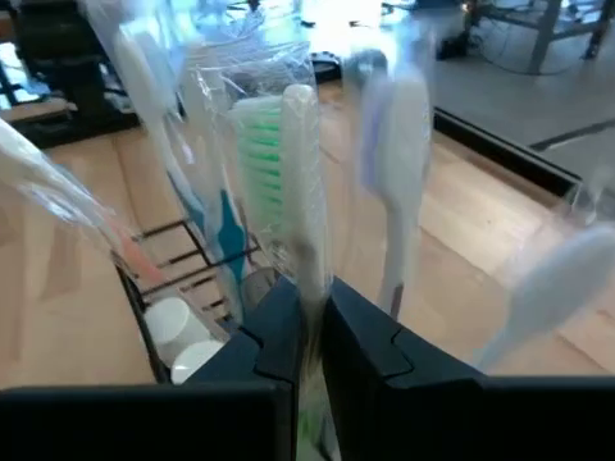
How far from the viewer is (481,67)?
2896 millimetres

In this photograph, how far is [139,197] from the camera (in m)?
0.399

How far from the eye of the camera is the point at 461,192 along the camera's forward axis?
39.8 cm

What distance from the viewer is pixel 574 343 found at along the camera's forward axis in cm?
26.9

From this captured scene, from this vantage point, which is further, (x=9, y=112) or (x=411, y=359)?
(x=9, y=112)

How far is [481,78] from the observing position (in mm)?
2734

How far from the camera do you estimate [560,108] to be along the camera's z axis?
2379 millimetres

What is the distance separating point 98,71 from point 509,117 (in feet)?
7.528

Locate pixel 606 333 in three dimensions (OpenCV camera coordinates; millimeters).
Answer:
(187, 65, 275)

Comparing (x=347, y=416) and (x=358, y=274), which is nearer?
(x=347, y=416)

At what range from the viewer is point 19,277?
1.035 ft

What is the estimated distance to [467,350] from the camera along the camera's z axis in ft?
0.874

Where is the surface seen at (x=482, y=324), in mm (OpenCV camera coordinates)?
(114, 62, 281)

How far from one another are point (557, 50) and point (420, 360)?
3.553 meters

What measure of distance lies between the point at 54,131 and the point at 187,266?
1.006ft

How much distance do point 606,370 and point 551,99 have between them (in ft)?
8.738

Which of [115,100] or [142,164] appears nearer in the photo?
[142,164]
